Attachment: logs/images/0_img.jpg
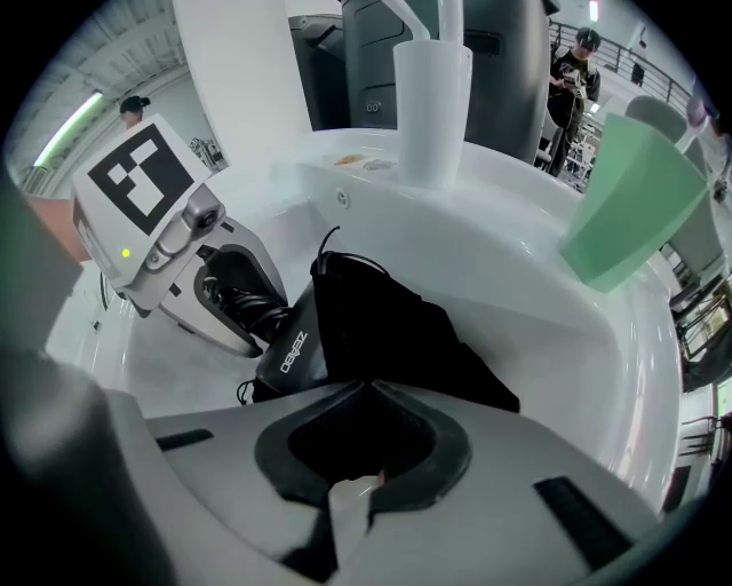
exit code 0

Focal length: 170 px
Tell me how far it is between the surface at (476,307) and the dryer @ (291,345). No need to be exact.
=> 150 mm
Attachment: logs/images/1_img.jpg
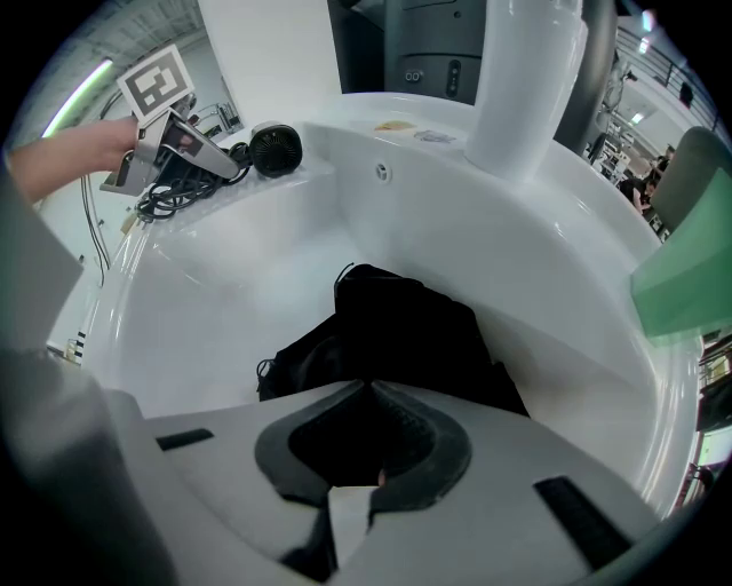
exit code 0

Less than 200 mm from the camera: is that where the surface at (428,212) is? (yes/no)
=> yes
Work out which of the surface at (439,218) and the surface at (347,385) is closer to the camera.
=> the surface at (347,385)
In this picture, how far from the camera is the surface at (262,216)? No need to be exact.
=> 202 mm
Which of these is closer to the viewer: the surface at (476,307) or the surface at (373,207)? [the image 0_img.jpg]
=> the surface at (476,307)
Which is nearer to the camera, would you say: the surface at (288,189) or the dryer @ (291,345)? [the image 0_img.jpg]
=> the dryer @ (291,345)
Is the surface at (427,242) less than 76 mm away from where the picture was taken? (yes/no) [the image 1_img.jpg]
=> no
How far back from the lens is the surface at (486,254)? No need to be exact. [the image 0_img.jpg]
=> 105 mm
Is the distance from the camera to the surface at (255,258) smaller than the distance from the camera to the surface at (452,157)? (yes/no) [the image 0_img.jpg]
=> no
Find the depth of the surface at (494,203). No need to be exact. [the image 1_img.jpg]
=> 86 mm
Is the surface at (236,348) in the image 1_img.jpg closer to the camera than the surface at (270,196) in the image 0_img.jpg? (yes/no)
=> yes
